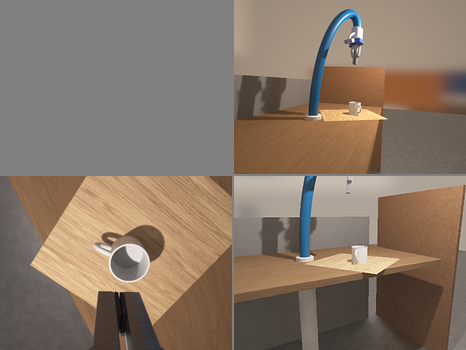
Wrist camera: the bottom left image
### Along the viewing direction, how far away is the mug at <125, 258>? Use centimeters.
44.1 cm

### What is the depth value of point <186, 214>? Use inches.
16.4 in

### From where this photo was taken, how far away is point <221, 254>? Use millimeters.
444 mm

